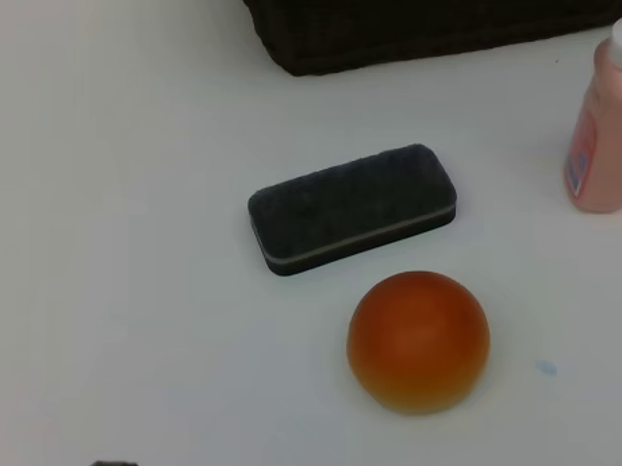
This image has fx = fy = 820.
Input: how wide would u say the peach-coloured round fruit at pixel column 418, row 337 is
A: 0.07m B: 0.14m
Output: A
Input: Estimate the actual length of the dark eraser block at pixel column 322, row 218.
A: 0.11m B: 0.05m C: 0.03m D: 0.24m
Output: A
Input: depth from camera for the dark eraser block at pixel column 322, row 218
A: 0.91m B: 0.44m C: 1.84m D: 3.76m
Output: B
